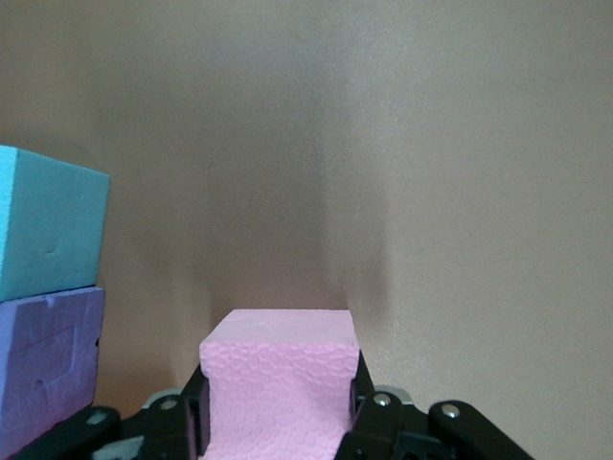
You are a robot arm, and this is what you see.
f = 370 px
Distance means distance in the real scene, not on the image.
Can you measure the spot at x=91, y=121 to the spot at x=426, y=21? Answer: about 0.190 metres
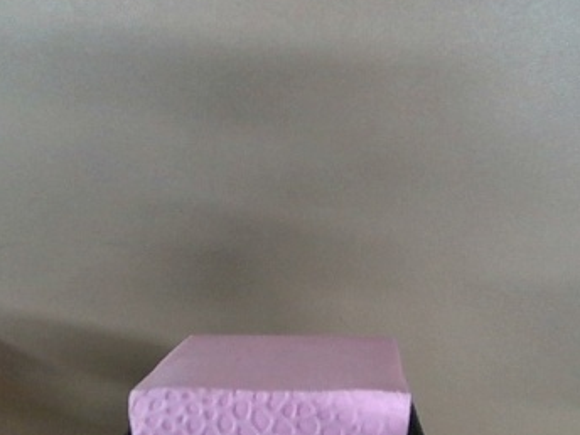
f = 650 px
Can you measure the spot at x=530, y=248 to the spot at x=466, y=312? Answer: about 0.044 metres
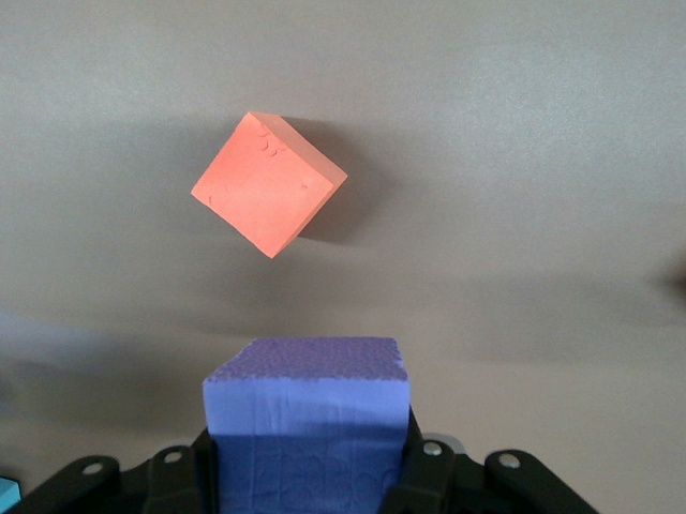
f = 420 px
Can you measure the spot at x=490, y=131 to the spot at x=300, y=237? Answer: about 0.146 metres
